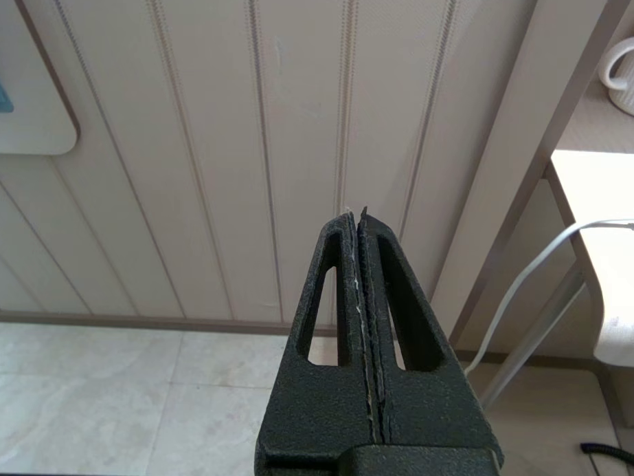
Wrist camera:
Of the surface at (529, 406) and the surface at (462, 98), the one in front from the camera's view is the surface at (462, 98).
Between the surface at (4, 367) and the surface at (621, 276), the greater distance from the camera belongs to the surface at (4, 367).
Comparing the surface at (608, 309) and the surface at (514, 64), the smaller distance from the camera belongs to the surface at (608, 309).
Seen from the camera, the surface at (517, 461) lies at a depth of 38.1 in.
